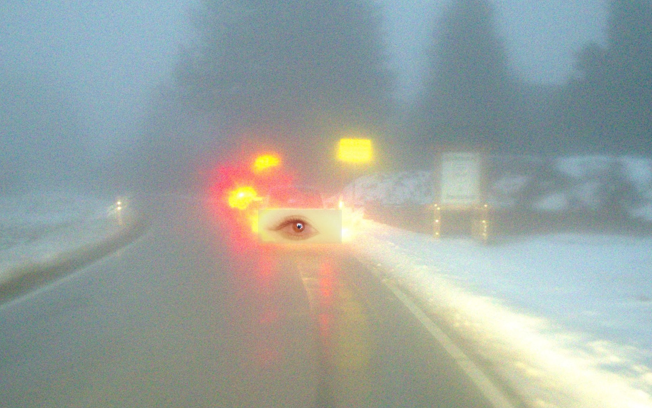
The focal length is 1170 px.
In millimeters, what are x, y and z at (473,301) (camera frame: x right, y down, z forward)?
(1738, 1142, 13808)

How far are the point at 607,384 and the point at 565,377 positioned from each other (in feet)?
3.02

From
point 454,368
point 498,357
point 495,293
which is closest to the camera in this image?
point 454,368

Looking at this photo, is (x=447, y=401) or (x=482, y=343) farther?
(x=482, y=343)

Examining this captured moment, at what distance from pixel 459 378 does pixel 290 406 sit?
1.85 meters

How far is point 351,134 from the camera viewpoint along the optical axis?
3453cm

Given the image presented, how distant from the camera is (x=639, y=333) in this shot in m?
11.8

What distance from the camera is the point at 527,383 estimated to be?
9.12m

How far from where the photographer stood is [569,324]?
11.5 m

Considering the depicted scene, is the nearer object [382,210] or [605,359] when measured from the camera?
[605,359]

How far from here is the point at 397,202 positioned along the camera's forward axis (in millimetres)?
34520

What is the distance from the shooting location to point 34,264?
1950 cm

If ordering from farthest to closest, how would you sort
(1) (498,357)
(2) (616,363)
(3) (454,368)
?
1. (1) (498,357)
2. (3) (454,368)
3. (2) (616,363)

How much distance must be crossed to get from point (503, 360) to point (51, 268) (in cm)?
1204

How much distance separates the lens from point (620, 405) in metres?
7.58

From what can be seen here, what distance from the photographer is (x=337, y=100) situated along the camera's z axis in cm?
3442

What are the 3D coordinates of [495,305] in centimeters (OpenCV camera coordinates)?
(188, 112, 1297)

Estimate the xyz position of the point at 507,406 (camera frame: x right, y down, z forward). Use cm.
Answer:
(127, 141, 821)

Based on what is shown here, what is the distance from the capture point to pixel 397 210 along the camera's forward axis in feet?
113

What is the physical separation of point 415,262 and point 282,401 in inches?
464

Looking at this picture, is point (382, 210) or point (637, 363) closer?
point (637, 363)

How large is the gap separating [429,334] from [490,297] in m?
2.07

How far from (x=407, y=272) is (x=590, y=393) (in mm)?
10773
